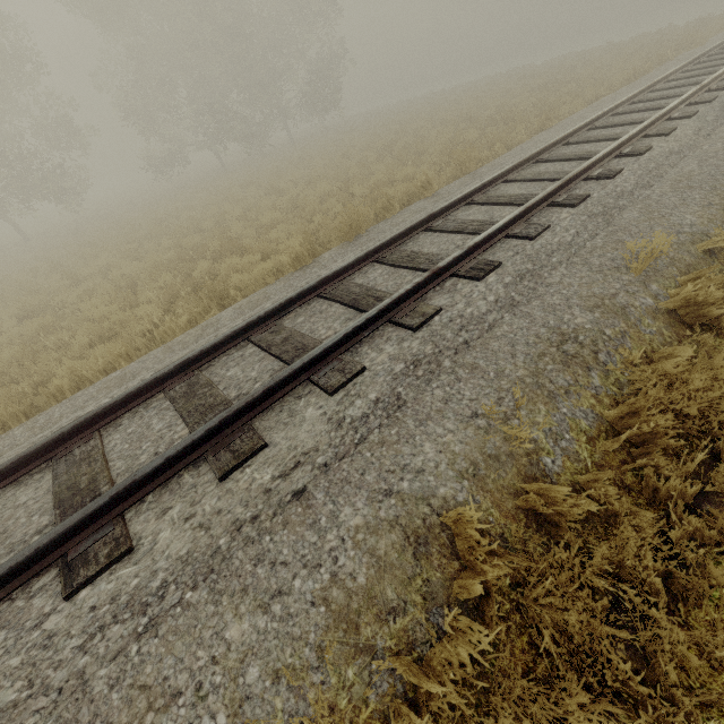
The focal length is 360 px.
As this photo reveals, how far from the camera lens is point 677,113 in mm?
7832

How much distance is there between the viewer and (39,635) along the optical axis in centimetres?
242

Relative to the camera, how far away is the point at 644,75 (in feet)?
46.7

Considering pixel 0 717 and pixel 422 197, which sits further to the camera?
pixel 422 197

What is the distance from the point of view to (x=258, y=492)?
2934 millimetres

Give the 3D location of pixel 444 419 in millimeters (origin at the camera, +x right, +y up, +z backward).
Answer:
(718, -500, -3168)

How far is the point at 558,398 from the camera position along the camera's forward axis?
124 inches

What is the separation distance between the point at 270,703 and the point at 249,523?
3.56 ft

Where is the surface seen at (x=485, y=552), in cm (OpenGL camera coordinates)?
(83, -127, -242)

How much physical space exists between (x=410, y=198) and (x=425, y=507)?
8.56 metres

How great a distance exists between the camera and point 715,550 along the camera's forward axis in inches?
93.9

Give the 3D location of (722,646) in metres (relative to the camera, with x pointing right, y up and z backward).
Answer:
(1.99, -1.57, -2.00)

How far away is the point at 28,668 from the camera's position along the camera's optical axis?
2299 millimetres

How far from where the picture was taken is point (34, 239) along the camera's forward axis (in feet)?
88.8

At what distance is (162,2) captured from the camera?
2323 centimetres

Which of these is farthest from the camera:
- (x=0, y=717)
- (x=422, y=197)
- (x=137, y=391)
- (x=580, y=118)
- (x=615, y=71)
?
(x=615, y=71)

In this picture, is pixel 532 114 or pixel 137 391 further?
pixel 532 114

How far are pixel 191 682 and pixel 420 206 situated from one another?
27.7 ft

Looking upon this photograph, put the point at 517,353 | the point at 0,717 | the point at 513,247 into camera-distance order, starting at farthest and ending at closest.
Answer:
the point at 513,247
the point at 517,353
the point at 0,717

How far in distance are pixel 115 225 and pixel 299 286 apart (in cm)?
2260

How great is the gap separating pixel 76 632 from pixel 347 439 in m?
2.24

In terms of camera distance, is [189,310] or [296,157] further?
[296,157]

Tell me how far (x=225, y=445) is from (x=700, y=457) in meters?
3.76
